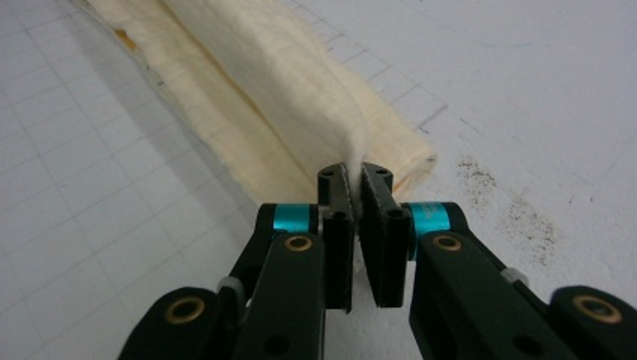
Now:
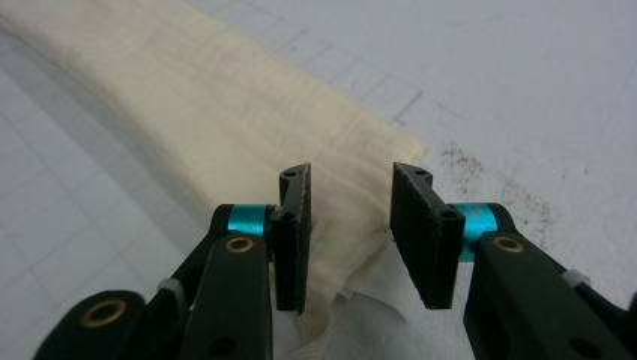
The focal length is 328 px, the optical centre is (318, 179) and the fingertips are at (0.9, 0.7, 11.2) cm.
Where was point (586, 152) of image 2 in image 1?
[594, 182]
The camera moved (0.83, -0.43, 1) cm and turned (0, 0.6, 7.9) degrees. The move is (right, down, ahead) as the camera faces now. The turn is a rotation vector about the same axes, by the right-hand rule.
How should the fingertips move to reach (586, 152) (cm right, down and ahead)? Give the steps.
Match in image 1: (594, 182)
Lens distortion: small
Without the rotation = (594, 182) rotated by (0, -0.6, -7.9) degrees = (586, 145)
Disparity in y = 145 - 152 = -7 px, too small to triangulate
Depth by eye ≈ 14.0 cm
Right of the camera ≈ 11.6 cm
Down from the camera ≈ -1.2 cm
From the fingertips = (right, down, depth) - fingertips = (11.6, -1.2, 14.0) - (0.9, 0.7, 11.2) = (10.7, -1.9, 2.8) cm
Between the fingers? no
